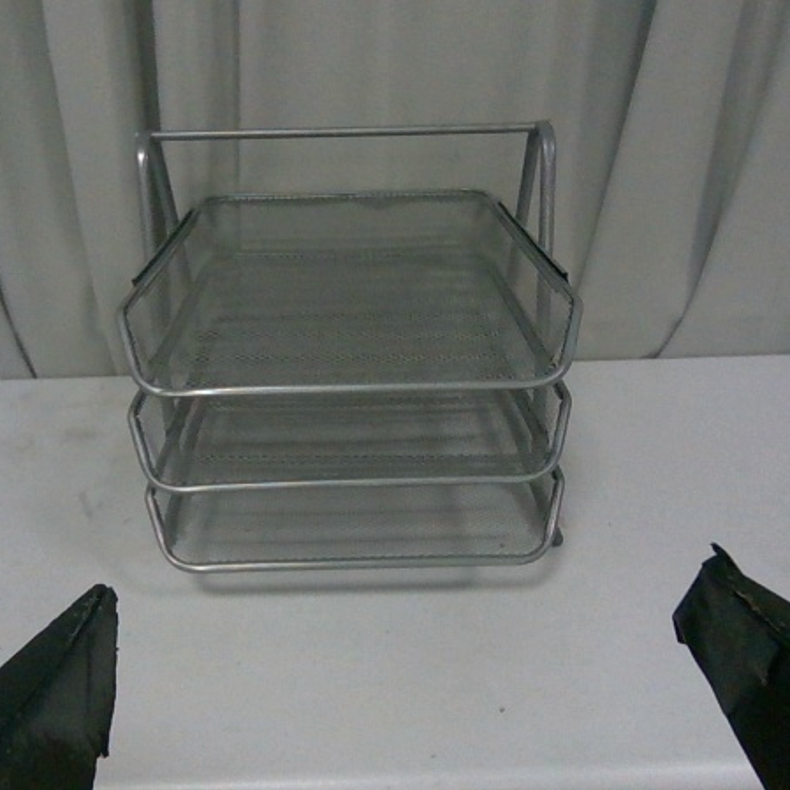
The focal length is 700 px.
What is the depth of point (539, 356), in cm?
40.6
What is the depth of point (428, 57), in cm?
58.7
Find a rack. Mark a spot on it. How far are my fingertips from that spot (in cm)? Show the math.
Where the fingertips would meet: pixel (374, 588), depth ≈ 10.0 cm
Rack: pixel (414, 421), depth ≈ 64.3 cm
Forward = object depth − fingertip depth = 64.3 − 10.0 = 54.3 cm
Right of the fingertips ≈ 7.9 cm
Down from the fingertips ≈ -3.1 cm
Total distance = √(forward² + right² + down²) = √(54.3² + 7.9² + (-3.1)²) = 55.0 cm
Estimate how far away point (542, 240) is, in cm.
54.0
